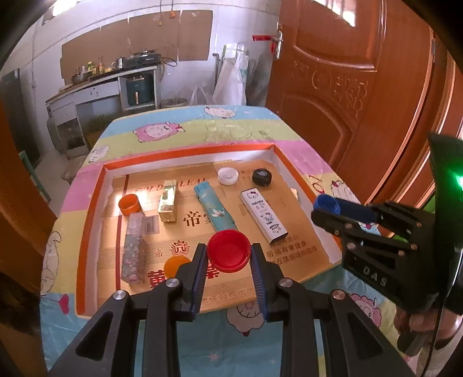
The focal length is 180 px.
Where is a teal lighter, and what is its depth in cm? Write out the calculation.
Position in the image: (213, 209)
Edge pixels: (206, 212), (222, 204)
Apparent size = √((222 - 206)² + (212 - 204)²) = 18 px
True size ≈ 2.2 cm
Distance = focal length × true size / apparent size = 180 × 2.2 / 18 = 22.0 cm
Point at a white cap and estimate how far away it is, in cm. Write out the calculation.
Position in the image: (228, 175)
Edge pixels: (217, 176), (238, 176)
Apparent size = 238 - 217 = 21 px
True size ≈ 3.1 cm
Distance = focal length × true size / apparent size = 180 × 3.1 / 21 = 26.6 cm
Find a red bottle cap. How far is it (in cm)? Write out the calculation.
Position in the image: (229, 254)
Edge pixels: (229, 229), (229, 273)
Apparent size = 273 - 229 = 44 px
True size ≈ 3.1 cm
Distance = focal length × true size / apparent size = 180 × 3.1 / 44 = 12.7 cm
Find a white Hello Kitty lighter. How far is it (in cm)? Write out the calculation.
Position in the image: (263, 215)
Edge pixels: (254, 220), (271, 208)
Apparent size = √((271 - 254)² + (220 - 208)²) = 21 px
True size ≈ 2.7 cm
Distance = focal length × true size / apparent size = 180 × 2.7 / 21 = 23.1 cm
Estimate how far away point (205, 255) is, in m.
0.109
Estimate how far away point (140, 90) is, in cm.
122.9
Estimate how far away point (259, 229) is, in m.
0.215
